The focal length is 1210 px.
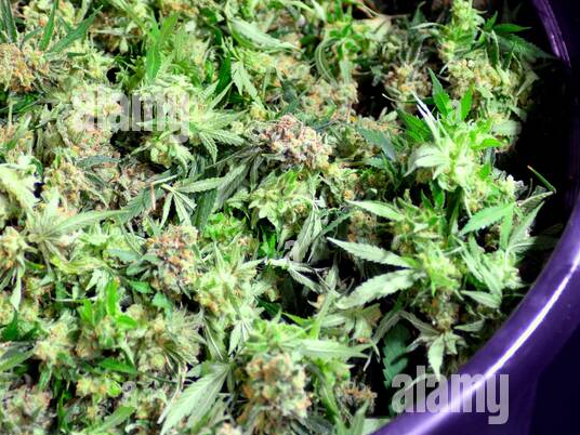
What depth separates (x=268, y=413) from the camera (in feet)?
2.53

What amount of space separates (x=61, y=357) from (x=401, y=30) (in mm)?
382

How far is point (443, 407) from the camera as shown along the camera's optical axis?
693 millimetres

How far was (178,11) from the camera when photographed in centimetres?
90

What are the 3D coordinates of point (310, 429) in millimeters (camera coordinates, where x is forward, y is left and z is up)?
(787, -12, -135)

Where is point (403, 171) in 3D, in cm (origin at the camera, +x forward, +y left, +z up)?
(85, -8, 3)

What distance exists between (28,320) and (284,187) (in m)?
0.20

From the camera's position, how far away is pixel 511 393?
73 cm

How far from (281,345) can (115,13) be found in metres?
0.29

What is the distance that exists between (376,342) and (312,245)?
8 cm

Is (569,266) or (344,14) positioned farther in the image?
(344,14)

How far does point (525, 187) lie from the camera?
88 centimetres

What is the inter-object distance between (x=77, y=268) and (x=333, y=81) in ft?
0.84

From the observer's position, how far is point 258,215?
0.84 metres

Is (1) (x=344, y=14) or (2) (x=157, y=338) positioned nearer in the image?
(2) (x=157, y=338)

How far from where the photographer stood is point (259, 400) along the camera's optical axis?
77cm

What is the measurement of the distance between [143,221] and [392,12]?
0.99 ft

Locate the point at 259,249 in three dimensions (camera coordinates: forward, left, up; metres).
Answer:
(0.84, 0.02, -0.02)

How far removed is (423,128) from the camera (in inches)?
33.4

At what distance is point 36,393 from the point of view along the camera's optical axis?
2.52 ft

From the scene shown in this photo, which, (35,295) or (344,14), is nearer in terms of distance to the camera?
(35,295)
